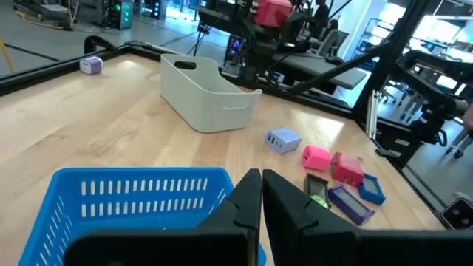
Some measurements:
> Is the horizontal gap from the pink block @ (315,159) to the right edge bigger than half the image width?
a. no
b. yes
a
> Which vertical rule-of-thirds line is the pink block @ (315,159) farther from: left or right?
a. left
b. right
a
